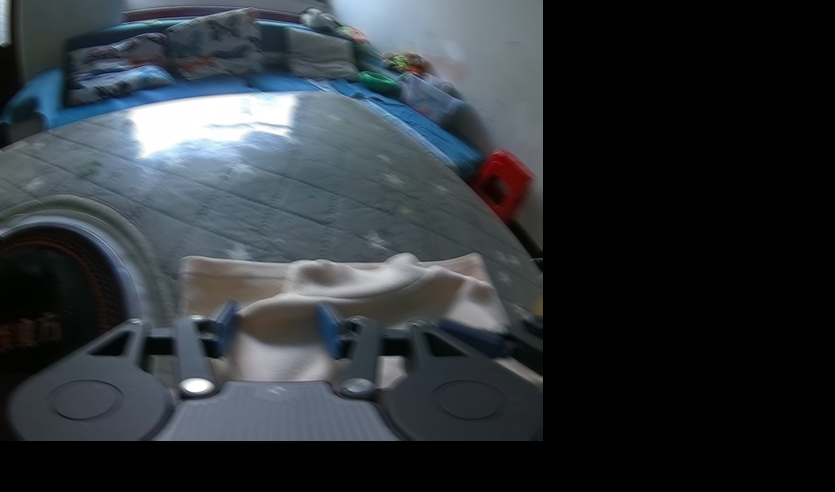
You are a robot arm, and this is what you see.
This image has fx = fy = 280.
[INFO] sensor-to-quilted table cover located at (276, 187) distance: 279 mm.
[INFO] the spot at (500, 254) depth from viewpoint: 270 mm.
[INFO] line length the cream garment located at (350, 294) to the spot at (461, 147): 1764 mm.
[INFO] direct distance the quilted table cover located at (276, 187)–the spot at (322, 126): 189 mm.
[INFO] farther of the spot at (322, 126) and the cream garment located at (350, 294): The spot at (322, 126).
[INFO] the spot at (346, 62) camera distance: 1930 mm.
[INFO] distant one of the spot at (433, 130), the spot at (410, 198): The spot at (433, 130).
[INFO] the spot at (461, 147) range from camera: 1404 mm.
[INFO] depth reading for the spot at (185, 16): 1658 mm.
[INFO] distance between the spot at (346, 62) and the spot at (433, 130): 949 mm.
